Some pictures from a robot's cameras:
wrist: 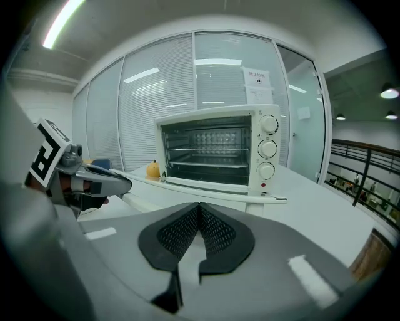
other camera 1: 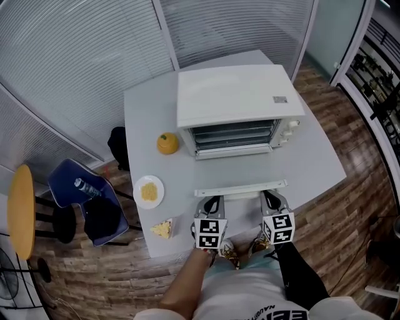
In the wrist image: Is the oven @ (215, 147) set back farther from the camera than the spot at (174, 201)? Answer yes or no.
Yes
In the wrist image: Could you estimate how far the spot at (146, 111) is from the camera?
Approximately 36.7 inches
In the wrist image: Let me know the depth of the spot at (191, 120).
Approximately 11.3 inches
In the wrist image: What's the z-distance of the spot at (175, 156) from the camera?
Approximately 16.6 inches
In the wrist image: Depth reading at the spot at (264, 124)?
Approximately 7.8 inches
